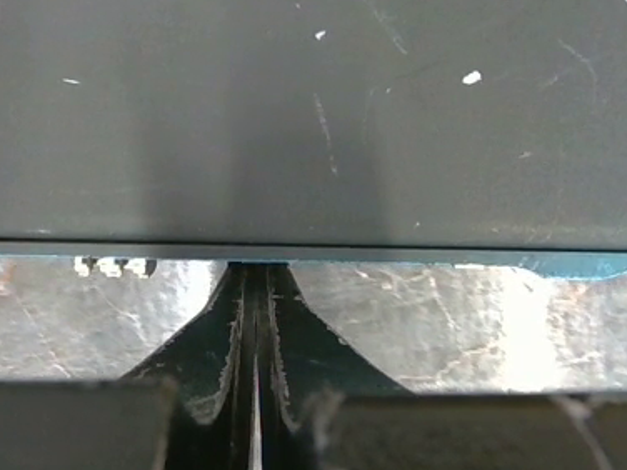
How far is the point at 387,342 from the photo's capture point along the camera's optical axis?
15.7cm

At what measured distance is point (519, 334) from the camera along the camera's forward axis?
0.512 ft

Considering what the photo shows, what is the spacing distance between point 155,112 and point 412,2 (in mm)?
40

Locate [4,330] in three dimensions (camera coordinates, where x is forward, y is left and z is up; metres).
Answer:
(0.159, 0.077, -0.024)

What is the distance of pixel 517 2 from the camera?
9.3cm

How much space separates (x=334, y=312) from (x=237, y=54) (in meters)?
0.079

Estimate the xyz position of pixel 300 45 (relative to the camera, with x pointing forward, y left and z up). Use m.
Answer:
(0.092, 0.002, 0.027)

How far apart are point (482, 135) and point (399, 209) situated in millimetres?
16

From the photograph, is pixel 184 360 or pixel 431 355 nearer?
pixel 184 360

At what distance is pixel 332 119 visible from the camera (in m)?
0.094

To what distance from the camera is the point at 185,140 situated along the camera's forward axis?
0.093 meters

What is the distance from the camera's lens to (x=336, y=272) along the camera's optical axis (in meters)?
0.154

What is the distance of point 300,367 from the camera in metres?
0.085

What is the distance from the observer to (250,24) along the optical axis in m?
0.091

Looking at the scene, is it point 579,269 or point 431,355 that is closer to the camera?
point 579,269

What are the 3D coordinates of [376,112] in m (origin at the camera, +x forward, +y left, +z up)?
(0.094, -0.009, 0.018)

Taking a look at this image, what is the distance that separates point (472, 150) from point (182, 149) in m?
0.042

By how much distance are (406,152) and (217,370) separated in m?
0.041

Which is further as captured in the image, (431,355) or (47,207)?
(431,355)

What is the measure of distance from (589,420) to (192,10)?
3.01 inches

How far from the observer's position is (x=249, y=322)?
0.102m
